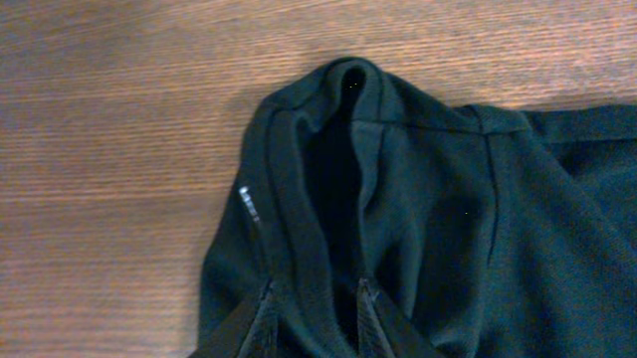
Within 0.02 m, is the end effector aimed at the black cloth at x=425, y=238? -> Nope.
